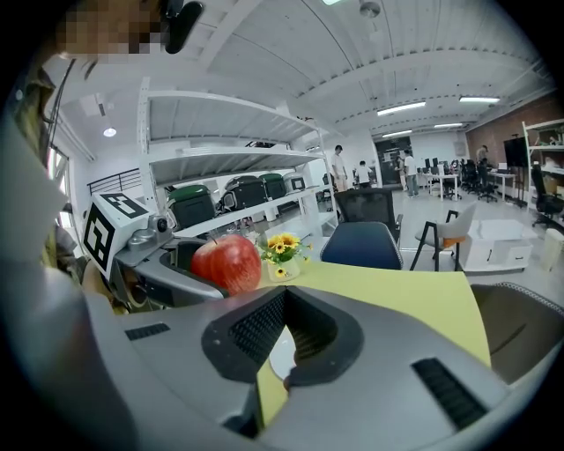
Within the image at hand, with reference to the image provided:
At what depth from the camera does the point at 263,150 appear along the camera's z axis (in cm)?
97.7

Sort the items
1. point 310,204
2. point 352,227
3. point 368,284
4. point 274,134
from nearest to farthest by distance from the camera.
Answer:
point 368,284 < point 352,227 < point 274,134 < point 310,204

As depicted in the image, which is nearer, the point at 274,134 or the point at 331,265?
the point at 331,265

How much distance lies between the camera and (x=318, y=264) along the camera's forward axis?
0.541 m

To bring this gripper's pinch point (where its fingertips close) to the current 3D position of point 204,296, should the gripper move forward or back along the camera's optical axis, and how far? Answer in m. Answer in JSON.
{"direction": "back", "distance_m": 0.018}

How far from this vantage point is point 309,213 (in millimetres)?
2264

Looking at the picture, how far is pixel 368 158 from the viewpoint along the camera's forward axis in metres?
4.453

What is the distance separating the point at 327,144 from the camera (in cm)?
495.5

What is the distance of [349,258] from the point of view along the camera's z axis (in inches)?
26.52

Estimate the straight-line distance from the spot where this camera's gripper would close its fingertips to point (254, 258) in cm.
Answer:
4.4

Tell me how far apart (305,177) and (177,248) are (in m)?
2.234

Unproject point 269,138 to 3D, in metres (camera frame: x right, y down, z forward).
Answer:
(-0.226, -1.216, 1.747)

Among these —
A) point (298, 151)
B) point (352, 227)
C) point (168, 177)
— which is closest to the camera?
point (352, 227)

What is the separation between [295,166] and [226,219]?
1.752 m

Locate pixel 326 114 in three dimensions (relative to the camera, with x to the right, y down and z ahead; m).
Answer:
(1.167, -3.011, 3.053)

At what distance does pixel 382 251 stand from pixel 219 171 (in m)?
1.498

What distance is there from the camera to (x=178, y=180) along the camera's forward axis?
1.008 m

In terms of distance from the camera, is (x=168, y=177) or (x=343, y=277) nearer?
(x=343, y=277)

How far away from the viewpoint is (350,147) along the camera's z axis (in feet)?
15.146

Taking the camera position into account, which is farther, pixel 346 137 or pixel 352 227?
pixel 346 137

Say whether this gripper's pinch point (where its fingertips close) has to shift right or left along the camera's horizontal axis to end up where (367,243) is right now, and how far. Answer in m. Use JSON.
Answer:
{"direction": "right", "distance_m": 0.445}

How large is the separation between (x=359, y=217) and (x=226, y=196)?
1.119 metres

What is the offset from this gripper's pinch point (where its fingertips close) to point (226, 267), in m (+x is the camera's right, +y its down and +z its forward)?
(-0.049, -0.010, 0.011)

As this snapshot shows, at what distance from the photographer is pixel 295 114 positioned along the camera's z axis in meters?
2.578

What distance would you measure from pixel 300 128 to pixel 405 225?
2.691m

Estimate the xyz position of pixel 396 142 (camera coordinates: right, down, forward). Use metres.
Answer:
(4.790, -3.453, 4.226)

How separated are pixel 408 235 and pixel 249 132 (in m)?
2.968
